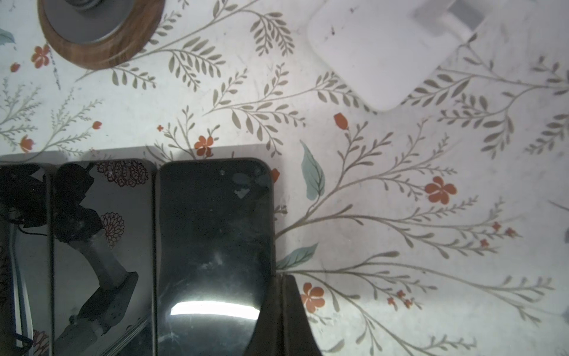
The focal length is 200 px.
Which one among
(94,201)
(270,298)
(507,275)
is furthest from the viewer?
(94,201)

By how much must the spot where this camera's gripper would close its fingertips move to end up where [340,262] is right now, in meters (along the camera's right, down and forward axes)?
(0.034, -0.003, 0.019)

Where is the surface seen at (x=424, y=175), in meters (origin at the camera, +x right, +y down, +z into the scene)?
(0.078, 0.001, 0.109)

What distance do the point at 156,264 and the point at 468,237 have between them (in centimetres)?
17.5

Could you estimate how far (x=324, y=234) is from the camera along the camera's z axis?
0.115 meters

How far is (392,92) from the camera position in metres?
0.106

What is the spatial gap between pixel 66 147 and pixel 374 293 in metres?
0.219

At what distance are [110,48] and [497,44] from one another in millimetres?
229

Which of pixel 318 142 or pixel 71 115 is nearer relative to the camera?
pixel 318 142

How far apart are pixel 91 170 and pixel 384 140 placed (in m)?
0.179

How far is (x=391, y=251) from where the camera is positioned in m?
0.110

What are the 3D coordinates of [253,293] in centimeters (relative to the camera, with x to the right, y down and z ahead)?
(-1.6, 6.2, 10.8)

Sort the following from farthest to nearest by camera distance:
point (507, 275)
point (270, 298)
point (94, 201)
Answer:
point (94, 201) → point (507, 275) → point (270, 298)

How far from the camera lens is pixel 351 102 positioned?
11.6 centimetres

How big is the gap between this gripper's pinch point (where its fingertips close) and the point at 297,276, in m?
0.024

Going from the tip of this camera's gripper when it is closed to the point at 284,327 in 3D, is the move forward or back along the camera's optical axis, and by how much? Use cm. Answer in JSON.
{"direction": "back", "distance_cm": 3.0}

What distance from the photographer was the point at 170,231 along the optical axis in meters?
0.116

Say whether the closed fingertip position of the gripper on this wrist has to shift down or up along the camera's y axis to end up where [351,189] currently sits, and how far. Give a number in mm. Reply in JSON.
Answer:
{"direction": "up", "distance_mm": 41}

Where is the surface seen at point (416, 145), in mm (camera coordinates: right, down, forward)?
(75, -14, 110)

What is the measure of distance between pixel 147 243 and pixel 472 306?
18.2 cm

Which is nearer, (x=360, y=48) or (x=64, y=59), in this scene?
(x=360, y=48)

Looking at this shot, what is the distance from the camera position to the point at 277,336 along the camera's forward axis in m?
0.061

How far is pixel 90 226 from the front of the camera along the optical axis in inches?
4.82

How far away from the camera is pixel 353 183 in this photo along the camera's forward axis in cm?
11.4

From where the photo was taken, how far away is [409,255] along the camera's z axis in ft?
0.357

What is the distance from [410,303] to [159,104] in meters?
0.187

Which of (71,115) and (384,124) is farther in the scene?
(71,115)
